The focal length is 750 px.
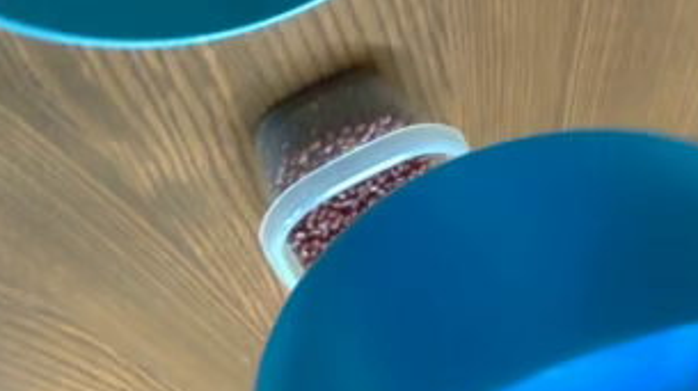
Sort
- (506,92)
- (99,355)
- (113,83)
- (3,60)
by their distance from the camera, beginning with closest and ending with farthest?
(3,60) < (113,83) < (506,92) < (99,355)

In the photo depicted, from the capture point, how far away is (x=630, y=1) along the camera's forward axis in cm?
46.1

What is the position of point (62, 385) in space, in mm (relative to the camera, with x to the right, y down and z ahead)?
(-211, 140, 551)

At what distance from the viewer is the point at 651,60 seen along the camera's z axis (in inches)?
20.99

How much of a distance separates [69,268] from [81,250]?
0.060ft

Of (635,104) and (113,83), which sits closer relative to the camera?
(113,83)

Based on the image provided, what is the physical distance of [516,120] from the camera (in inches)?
20.49

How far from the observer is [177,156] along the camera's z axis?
1.310 feet

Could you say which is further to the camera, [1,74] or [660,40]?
[660,40]

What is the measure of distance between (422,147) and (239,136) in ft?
0.349

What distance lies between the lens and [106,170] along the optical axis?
384mm

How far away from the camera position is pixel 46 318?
470mm

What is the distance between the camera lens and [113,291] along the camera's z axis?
479 mm

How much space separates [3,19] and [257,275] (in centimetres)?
38.4

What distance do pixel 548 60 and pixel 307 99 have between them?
0.577 ft

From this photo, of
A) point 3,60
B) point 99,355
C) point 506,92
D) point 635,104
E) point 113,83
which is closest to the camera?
point 3,60

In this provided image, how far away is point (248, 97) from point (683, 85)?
379 millimetres

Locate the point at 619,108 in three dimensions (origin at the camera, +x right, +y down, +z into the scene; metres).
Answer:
(0.209, -0.067, 0.572)

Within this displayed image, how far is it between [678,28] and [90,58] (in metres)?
0.397

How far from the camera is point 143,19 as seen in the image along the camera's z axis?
0.194 meters

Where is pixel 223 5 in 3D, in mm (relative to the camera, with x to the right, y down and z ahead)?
(-34, -52, 202)

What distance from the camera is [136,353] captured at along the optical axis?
557mm

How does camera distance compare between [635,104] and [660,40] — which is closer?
[660,40]
